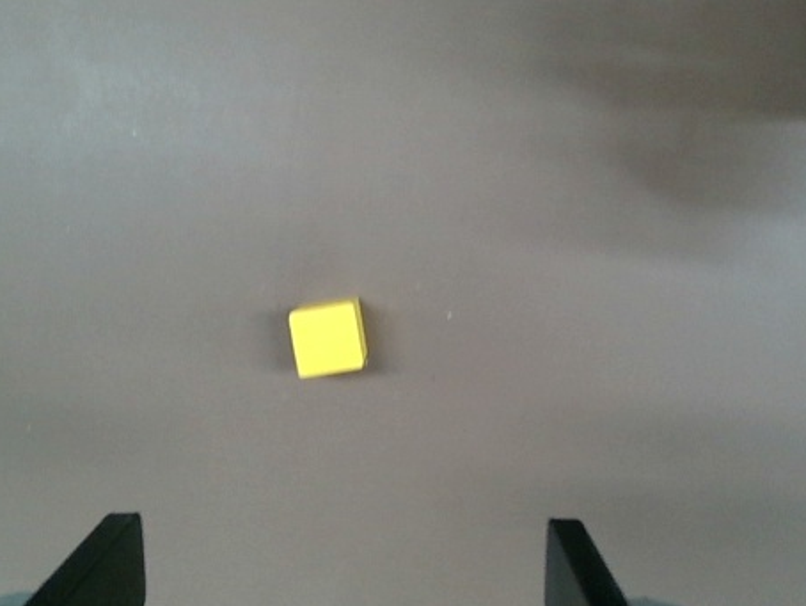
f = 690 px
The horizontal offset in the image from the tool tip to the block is 4cm to the left.
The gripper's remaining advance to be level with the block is 35cm.
